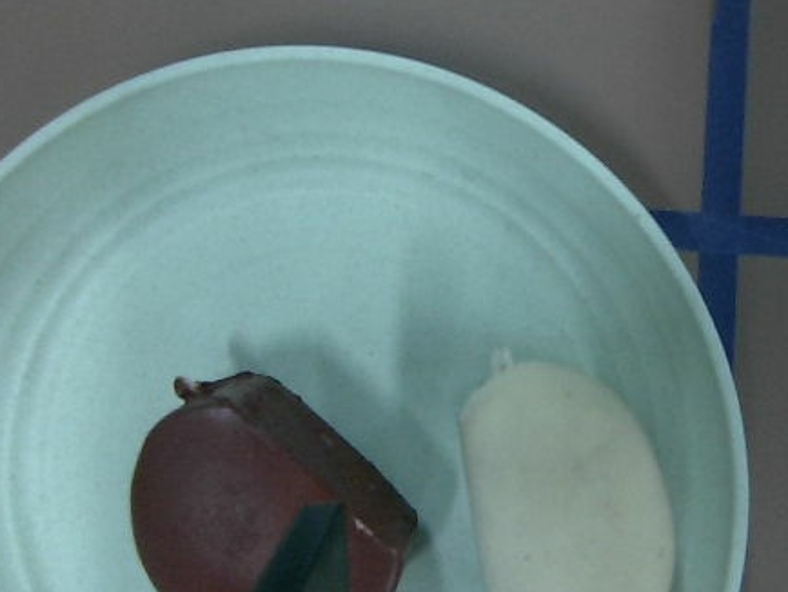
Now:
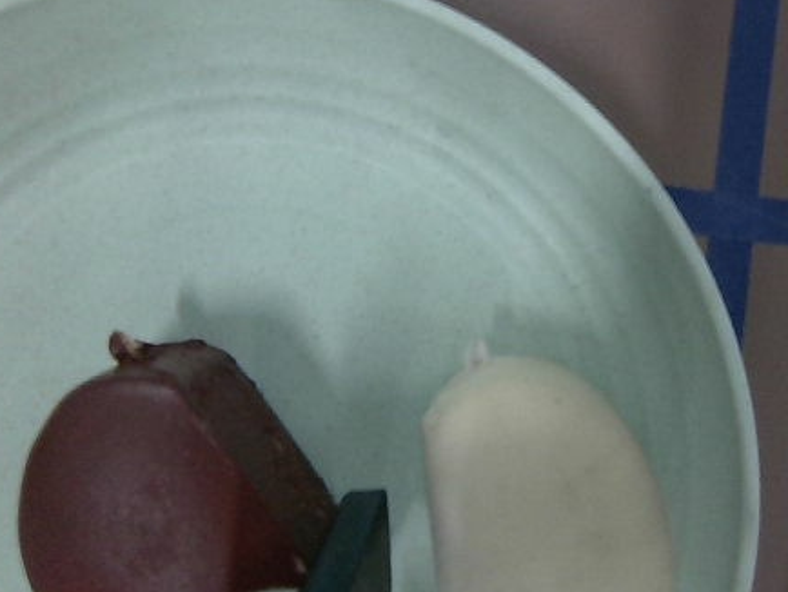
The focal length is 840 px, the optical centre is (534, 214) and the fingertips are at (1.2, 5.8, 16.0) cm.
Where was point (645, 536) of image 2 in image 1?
[648, 504]
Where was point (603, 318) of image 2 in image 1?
[610, 326]
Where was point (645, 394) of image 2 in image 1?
[649, 389]
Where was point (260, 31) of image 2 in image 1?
[313, 104]
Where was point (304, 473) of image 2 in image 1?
[354, 460]
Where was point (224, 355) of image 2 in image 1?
[270, 379]
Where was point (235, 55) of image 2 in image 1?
[294, 124]
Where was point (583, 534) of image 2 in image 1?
[595, 504]
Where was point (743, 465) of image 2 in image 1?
[731, 443]
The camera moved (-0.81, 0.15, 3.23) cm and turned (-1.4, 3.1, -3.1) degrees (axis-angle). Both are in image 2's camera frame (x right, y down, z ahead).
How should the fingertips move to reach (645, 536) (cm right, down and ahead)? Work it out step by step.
Same point in image 1: (648, 504)
Lens distortion: small
Without the rotation = (648, 504) rotated by (1.4, -3.1, 3.1) degrees = (586, 484)
Shift in x = 586 - 645 = -59 px
Pixels from centre = 586 - 534 = 52 px
Depth = (focal length × move right - pixels from centre × move ahead) / shift = (840 × (-0.81) - 52 × 3.23) / (-59) = (-680.4 - 167.96) / (-59) = -848.36 / (-59) = 14.4 cm
Right of the camera = (x - centre x) × depth / focal length = (645 - 534) × 14.4 / 840 = 1.9 cm
Down from the camera = (y - centre y) × depth / focal length = (536 - 214) × 14.4 / 840 = 5.5 cm
From the fingertips = (right, down, depth) - fingertips = (1.9, 5.5, 14.4) - (1.2, 5.8, 16.0) = (0.7, -0.3, -1.6) cm
If I closed now, would that point be between the fingertips? yes
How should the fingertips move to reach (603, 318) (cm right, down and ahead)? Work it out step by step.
Same point in image 1: (610, 326)
Lens distortion: small
Without the rotation = (610, 326) rotated by (1.4, -3.1, 3.1) degrees = (559, 308)
Shift in x = 559 - 603 = -44 px
Pixels from centre = 559 - 534 = 25 px
Depth = (focal length × move right - pixels from centre × move ahead) / shift = (840 × (-0.81) - 25 × 3.23) / (-44) = (-680.4 - 80.75) / (-44) = -761.15 / (-44) = 17.3 cm
Right of the camera = (x - centre x) × depth / focal length = (603 - 534) × 17.3 / 840 = 1.4 cm
Down from the camera = (y - centre y) × depth / focal length = (318 - 214) × 17.3 / 840 = 2.1 cm
From the fingertips = (right, down, depth) - fingertips = (1.4, 2.1, 17.3) - (1.2, 5.8, 16.0) = (0.2, -3.7, 1.3) cm
If I closed now, would that point be between the fingertips? no
